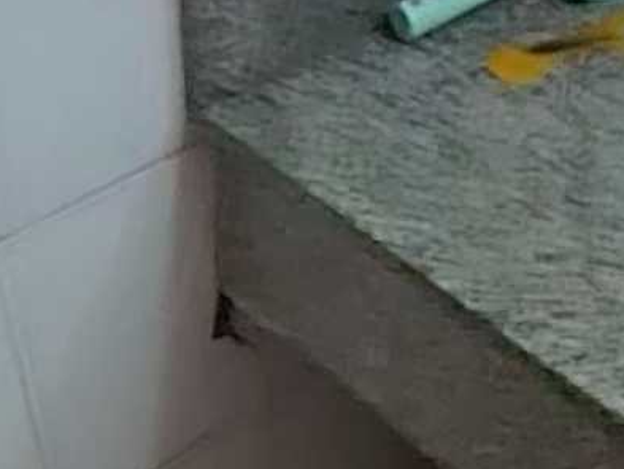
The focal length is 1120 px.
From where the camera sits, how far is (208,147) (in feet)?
2.276

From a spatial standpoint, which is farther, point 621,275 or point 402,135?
point 402,135

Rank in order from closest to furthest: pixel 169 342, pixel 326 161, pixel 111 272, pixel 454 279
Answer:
pixel 454 279 → pixel 326 161 → pixel 111 272 → pixel 169 342

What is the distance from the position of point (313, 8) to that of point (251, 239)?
0.153 meters

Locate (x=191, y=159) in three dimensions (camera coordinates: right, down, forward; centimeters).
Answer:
(-7.5, -4.6, 71.1)

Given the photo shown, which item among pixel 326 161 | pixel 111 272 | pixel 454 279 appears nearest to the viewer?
pixel 454 279

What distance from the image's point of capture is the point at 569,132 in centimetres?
68.5

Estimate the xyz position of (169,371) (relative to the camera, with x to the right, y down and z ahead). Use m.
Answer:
(-0.109, 0.105, 0.859)

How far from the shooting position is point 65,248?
0.686m

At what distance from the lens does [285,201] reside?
0.693 meters

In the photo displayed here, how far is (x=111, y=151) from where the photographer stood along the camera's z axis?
0.662m

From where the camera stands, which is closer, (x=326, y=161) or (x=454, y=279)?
(x=454, y=279)

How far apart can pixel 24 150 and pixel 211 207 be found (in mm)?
154

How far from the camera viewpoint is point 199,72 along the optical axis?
2.202 ft

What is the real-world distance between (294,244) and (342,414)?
201 millimetres

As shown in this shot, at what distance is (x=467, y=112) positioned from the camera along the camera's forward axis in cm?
69.6

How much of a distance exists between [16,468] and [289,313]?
0.212m

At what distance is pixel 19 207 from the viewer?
0.640 metres

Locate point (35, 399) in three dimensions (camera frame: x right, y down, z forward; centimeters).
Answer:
(-18.3, 11.0, 74.6)

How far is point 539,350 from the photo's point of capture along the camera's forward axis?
21.50 inches

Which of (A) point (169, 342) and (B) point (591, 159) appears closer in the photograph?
(B) point (591, 159)

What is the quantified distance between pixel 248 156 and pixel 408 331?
0.143 metres

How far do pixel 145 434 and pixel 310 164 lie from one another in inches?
12.74
